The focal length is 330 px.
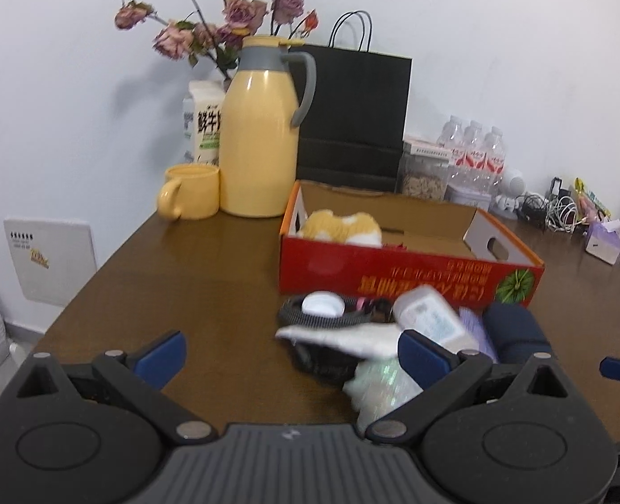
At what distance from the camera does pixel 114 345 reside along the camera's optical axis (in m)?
0.258

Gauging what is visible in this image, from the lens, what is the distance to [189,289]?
0.356 metres

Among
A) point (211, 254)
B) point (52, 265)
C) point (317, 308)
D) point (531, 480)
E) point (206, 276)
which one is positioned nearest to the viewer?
point (531, 480)

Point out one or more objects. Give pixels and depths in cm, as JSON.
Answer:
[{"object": "yellow mug", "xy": [192, 191], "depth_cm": 51.3}, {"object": "yellow plush toy", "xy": [341, 225], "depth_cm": 41.7}, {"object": "brown table", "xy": [214, 265], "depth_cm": 41.1}, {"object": "red cardboard box", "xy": [406, 272], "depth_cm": 34.6}]

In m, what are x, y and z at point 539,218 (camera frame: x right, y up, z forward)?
(0.637, 0.090, 0.760)

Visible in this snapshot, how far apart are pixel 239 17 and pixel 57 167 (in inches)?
27.73

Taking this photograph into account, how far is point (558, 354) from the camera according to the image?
29.8cm

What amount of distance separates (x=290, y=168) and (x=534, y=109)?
2.415 feet

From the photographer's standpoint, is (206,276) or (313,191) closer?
(206,276)

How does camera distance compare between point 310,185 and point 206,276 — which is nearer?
point 206,276

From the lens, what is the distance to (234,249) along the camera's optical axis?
0.454 metres

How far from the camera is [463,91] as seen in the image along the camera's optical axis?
2.326 feet

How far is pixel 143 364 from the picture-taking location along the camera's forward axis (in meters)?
0.098

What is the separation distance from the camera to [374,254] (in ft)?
1.106

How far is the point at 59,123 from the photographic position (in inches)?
27.33

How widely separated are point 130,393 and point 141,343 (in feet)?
0.768

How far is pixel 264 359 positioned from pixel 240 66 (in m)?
0.462

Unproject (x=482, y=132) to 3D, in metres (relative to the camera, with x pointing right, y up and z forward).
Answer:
(0.456, 0.309, 0.750)
